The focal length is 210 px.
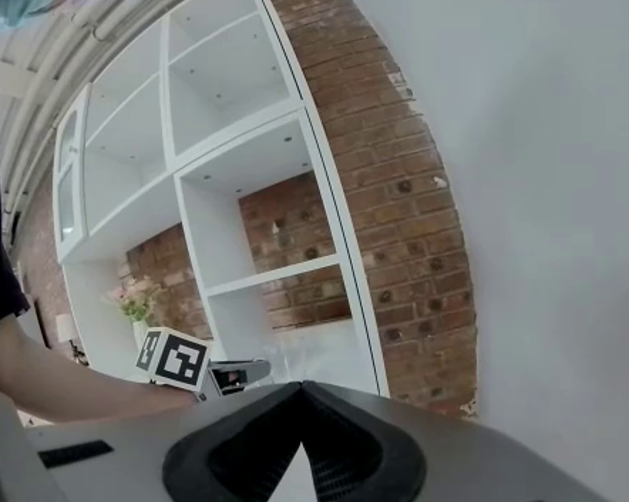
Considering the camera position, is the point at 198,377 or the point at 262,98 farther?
the point at 262,98

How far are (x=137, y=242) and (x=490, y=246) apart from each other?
3.720 feet

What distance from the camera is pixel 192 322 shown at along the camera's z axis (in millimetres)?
753

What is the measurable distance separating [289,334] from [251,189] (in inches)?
16.73

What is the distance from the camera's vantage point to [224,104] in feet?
2.010

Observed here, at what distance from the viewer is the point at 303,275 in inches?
26.00

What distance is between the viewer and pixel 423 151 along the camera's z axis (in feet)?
1.928

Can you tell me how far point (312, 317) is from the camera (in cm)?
65.6

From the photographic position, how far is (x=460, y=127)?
16.74 inches

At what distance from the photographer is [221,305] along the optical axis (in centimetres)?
40.7

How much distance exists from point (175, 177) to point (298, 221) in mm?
364

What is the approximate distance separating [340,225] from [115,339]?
1.014 metres

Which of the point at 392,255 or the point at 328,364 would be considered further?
the point at 392,255

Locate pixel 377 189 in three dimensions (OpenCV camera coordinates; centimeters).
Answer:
(18.4, -18.0, 61.6)

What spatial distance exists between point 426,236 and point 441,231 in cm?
5.0

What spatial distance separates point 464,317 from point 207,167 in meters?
0.780

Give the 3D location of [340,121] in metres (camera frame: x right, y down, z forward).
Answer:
(0.084, -0.406, 0.634)

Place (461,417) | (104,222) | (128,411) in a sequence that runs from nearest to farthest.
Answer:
(128,411)
(104,222)
(461,417)

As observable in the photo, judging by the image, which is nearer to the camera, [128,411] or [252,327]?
[128,411]

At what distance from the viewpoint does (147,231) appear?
2.083 ft

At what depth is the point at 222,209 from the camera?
51.4cm

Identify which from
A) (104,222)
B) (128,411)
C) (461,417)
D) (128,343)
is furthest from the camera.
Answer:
(128,343)

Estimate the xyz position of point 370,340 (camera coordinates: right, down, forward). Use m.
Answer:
(0.091, 0.140, 0.318)
